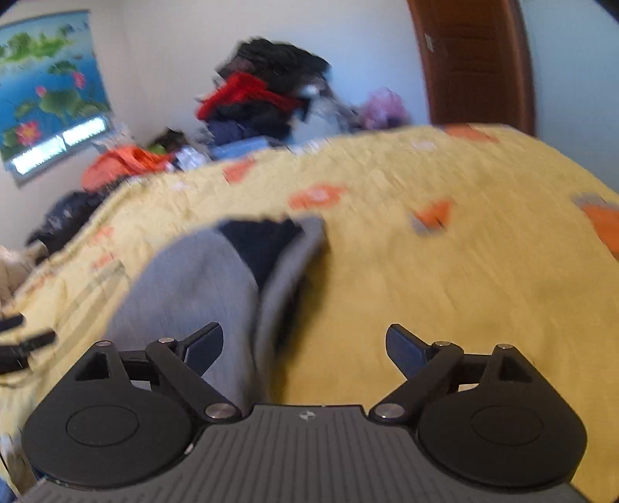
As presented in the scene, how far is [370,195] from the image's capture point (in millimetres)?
419

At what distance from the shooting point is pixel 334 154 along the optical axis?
62.1cm

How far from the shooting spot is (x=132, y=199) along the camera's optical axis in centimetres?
74.8

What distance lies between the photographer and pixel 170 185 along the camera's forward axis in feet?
2.460

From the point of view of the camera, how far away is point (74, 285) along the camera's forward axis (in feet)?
1.429

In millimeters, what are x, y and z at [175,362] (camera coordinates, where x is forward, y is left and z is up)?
(72, 37, -29)

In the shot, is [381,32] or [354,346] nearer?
[354,346]

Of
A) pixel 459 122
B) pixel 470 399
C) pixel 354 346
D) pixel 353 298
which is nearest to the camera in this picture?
pixel 470 399

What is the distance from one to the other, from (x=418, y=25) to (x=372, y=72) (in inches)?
23.12

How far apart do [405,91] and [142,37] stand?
8.867 ft

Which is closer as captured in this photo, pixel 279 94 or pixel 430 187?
pixel 430 187

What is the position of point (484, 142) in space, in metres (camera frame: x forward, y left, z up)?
(0.509, -0.396, 0.259)

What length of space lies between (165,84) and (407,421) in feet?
10.609

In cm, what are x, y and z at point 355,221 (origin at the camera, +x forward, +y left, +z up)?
(36.6, -6.4, 4.9)

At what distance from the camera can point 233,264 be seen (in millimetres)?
291

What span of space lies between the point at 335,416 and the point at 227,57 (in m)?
2.822

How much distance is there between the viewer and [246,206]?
51.5 centimetres

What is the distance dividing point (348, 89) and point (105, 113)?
2.247 meters

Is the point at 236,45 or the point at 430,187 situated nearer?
the point at 430,187

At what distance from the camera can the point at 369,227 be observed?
0.344 metres

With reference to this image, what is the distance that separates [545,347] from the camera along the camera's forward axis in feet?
0.491

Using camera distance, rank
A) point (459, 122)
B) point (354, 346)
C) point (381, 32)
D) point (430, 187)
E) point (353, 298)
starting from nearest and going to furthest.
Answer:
point (354, 346), point (353, 298), point (430, 187), point (381, 32), point (459, 122)

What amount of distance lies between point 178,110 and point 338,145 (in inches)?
101.67
